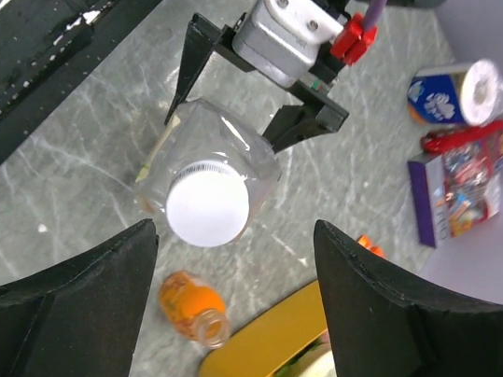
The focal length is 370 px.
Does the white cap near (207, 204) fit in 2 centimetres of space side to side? no
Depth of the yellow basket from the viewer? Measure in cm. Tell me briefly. 47.8 centimetres or so.
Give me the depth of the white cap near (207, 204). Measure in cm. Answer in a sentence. It's about 17.0 centimetres away.
